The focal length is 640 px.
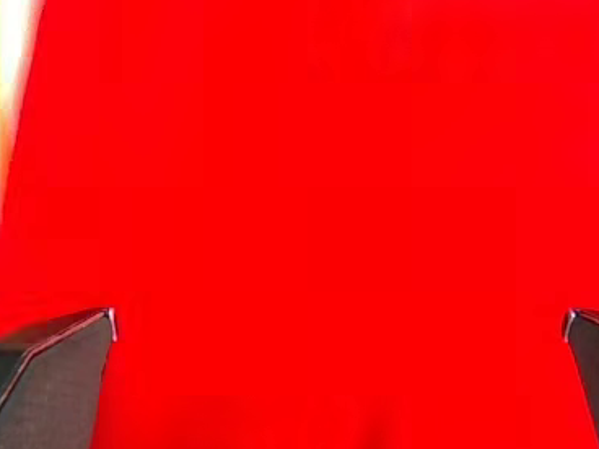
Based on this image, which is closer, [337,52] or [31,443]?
[31,443]

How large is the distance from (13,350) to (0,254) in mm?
100

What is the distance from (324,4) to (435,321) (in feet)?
0.373

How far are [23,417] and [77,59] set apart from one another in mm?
154

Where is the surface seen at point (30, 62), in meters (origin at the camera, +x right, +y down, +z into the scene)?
(-0.081, -0.049, 0.195)

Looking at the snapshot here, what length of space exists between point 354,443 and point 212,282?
56 mm

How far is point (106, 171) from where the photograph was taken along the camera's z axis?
0.183 meters

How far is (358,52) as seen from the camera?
0.686 feet

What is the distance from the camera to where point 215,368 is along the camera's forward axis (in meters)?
0.158

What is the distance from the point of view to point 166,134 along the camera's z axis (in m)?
0.192

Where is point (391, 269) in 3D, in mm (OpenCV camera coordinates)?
(26, 13, 175)

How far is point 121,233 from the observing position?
0.174 meters

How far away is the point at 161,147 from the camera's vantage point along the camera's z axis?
0.623ft

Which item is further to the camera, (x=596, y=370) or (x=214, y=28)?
(x=214, y=28)

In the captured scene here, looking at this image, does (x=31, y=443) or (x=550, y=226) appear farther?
(x=550, y=226)

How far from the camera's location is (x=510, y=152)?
0.197 metres

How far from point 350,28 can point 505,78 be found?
0.054 meters

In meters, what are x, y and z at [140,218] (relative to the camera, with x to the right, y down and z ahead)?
(-0.044, -0.001, 0.178)

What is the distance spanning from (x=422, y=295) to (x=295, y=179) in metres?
0.050

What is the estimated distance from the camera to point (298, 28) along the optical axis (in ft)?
0.696

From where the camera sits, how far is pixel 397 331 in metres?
0.167
